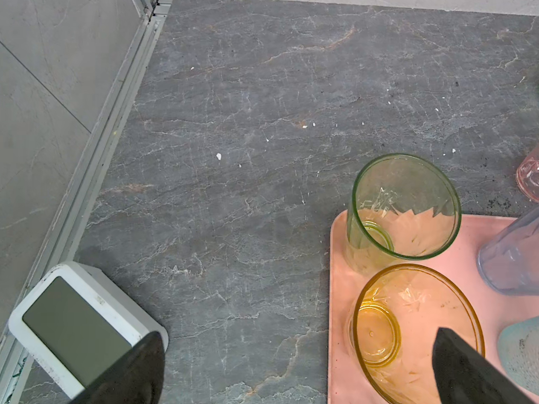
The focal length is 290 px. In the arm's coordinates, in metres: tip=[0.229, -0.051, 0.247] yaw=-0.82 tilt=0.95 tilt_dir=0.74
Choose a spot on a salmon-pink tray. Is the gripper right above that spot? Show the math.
Salmon-pink tray: at (355, 403)
Where the gripper would land: (296, 349)
Error right in the picture ≈ 0.059 m
Error up in the picture ≈ -0.045 m
Picture right, in the arm's axes = (cos(yaw), sin(yaw)) = (cos(-0.82), sin(-0.82)) = (0.682, -0.731)
Picture up, in the arm's axes = (-sin(yaw), cos(yaw)) = (0.731, 0.682)
Move = error right × picture right + error up × picture up = 0.059 × (0.682, -0.731) + (-0.045) × (0.731, 0.682) = (0.007, -0.074) m
New position = tip + move = (0.229, -0.051) + (0.007, -0.074) = (0.236, -0.125) m
Distance to move = √(0.007² + (-0.074)²) = 0.074 m
Lined up (within 0.02 m)? 0.074 ≥ 0.02, so no
